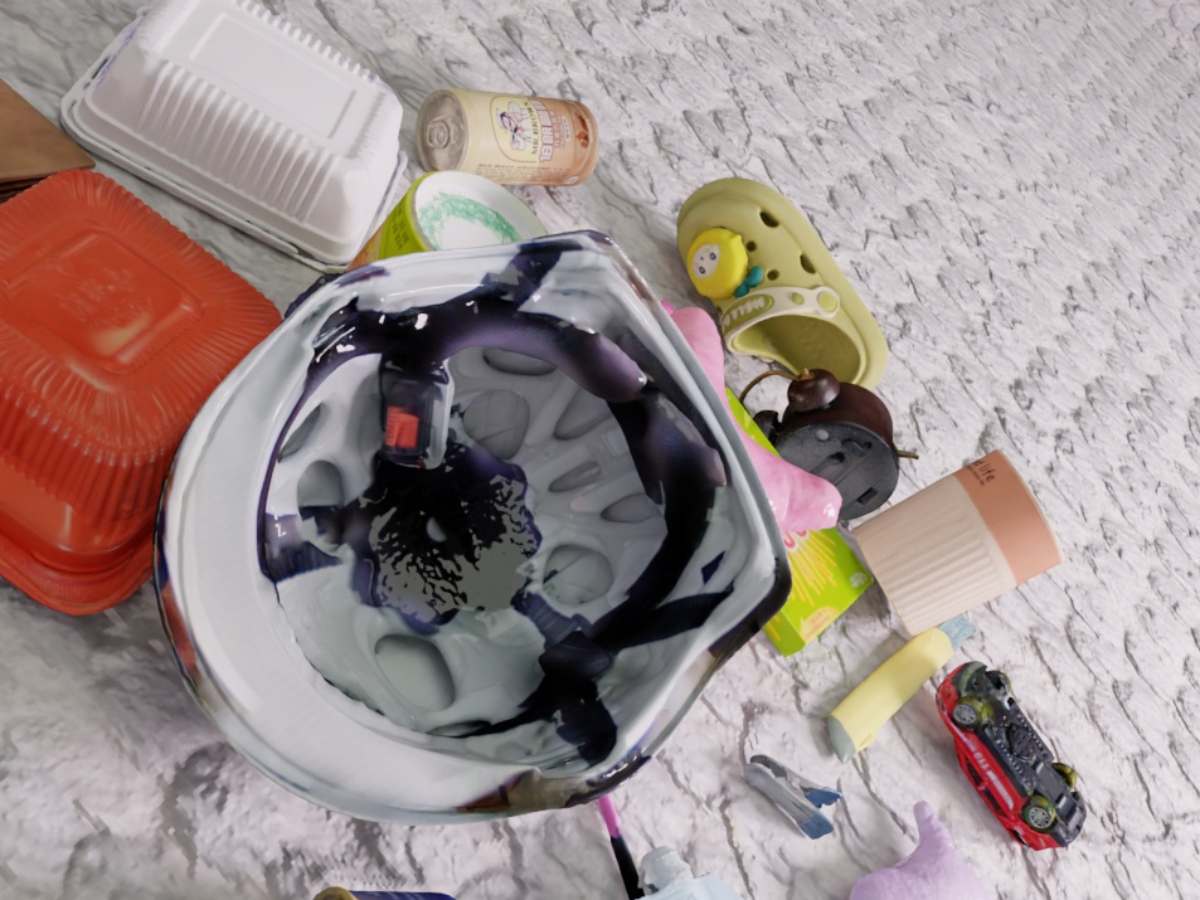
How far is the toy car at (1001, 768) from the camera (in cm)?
71.1
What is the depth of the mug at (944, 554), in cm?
74.5
